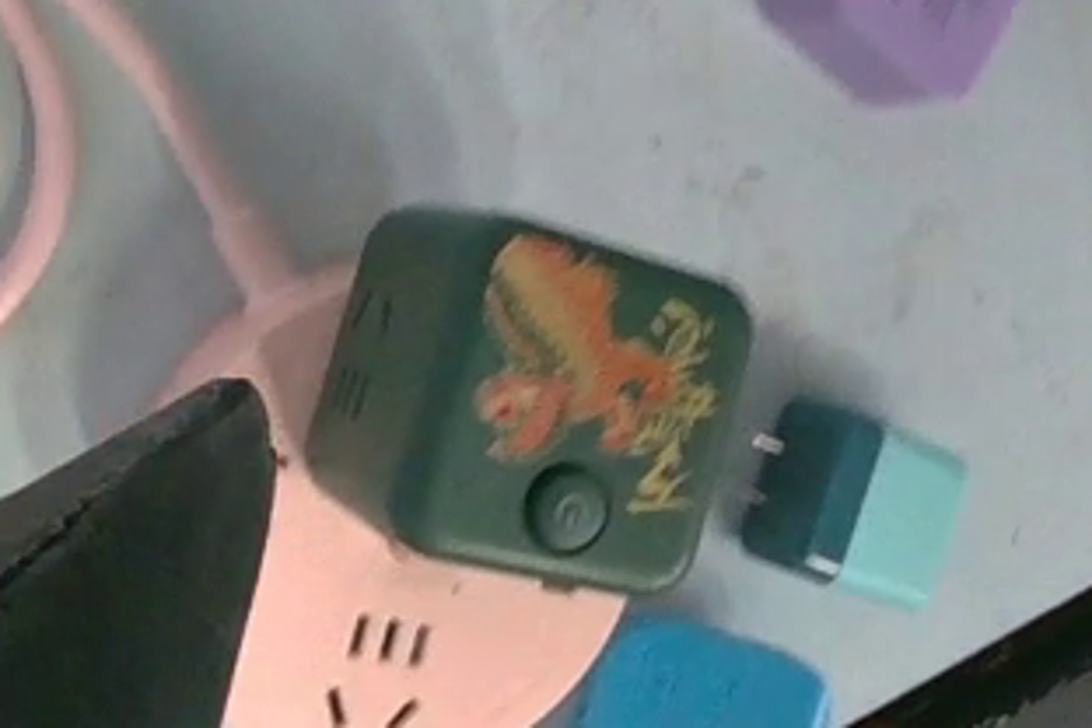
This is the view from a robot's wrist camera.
(1) If the plug at x=852, y=512 were in the middle of the frame, which direction, left or right, would the camera turn to put the small round button at x=565, y=495 there instead?
Solution: left
(2) From the camera's view, can you rule out the plug at x=852, y=512 being to the right of the pink round socket at x=411, y=652?
Solution: no
(3) If I tell someone to run a cable straight from the camera to one object, which needs more cable, the small round button at x=565, y=495 or the plug at x=852, y=512?
Solution: the plug
(4) If the camera moved only as far as the small round button at x=565, y=495 is away, would it still fall short of the plug at x=852, y=512?
Solution: yes
